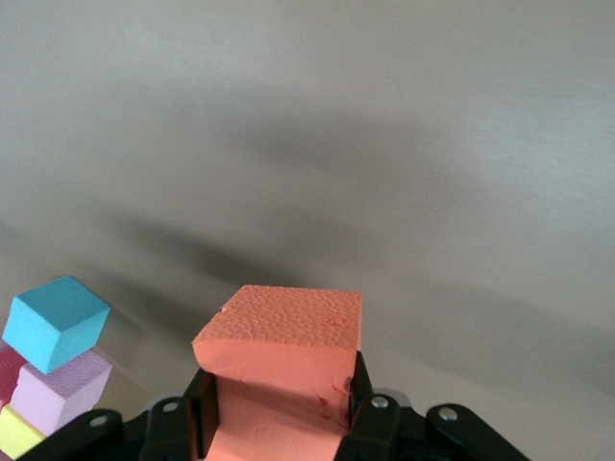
Where along the depth axis is the point at (199,303), counting from the camera? Round it.
Answer: 36 cm
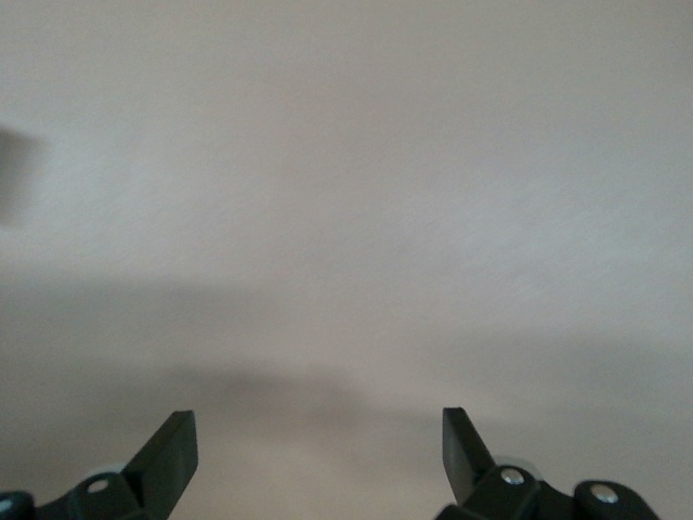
Where along the depth axis is the point at (546,53), counting from the camera? Round it.
Answer: 27 cm
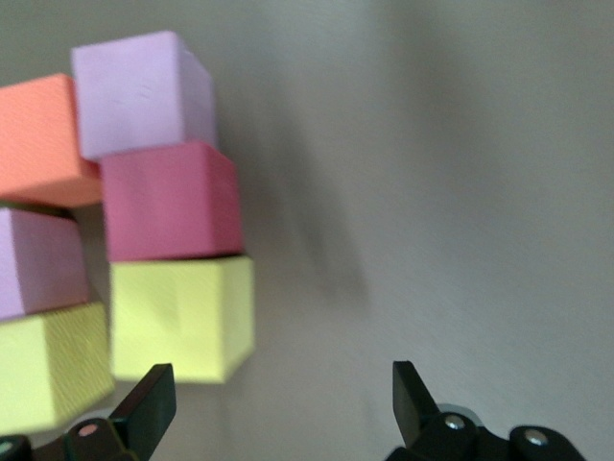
Where along the depth axis is the point at (249,201), counting from the camera? Round it.
Answer: 25 cm
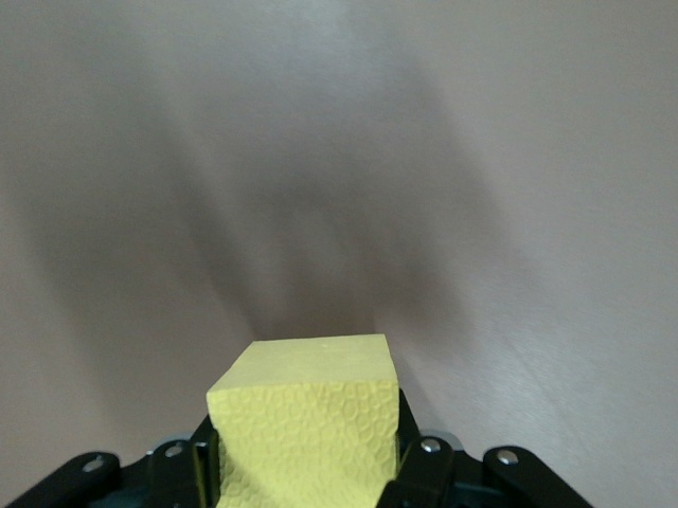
Where along the depth axis is the point at (11,150), counting from the camera? Round it.
Answer: 26 cm
